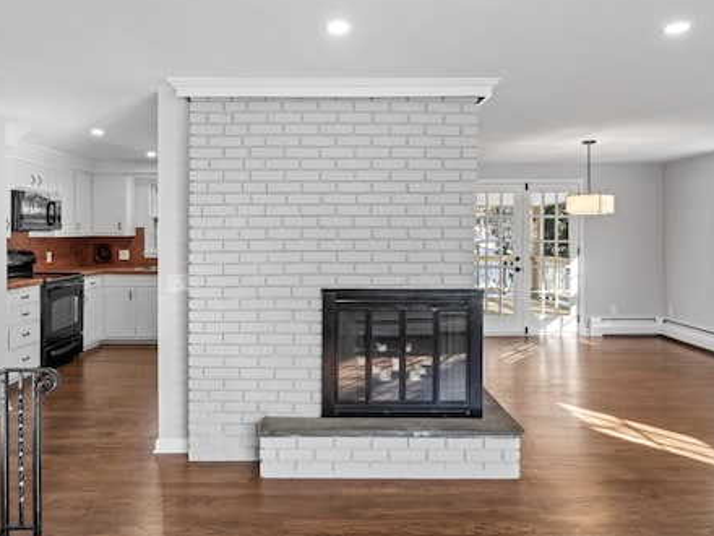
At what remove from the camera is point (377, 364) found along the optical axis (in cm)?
350

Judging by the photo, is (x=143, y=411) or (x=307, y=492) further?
(x=143, y=411)

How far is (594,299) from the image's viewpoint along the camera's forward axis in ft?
25.6

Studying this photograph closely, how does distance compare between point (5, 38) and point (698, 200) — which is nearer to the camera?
point (5, 38)

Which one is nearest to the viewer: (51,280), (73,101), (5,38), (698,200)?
(5,38)

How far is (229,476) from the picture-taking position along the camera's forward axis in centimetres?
323

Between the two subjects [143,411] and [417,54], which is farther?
[143,411]

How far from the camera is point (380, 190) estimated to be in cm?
344

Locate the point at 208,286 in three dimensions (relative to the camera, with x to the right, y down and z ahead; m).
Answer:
(-0.91, 0.11, 3.39)

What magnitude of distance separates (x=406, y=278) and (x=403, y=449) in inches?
38.8

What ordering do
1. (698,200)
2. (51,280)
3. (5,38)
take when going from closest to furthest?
(5,38), (51,280), (698,200)

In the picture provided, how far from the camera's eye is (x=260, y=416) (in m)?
3.44

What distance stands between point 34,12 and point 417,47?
174 cm

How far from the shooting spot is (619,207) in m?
7.72

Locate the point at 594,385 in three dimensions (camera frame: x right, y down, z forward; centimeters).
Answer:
(214, 106, 533)

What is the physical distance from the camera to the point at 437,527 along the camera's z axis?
9.02 feet

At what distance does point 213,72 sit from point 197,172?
1.98 feet

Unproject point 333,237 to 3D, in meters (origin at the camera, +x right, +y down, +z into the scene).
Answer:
(-0.15, -0.19, 3.44)

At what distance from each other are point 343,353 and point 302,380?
0.30 meters

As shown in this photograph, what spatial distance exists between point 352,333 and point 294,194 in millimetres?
924

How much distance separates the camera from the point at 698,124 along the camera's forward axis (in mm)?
4950

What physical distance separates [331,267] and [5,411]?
73.3 inches

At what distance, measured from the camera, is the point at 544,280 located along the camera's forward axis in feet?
25.6
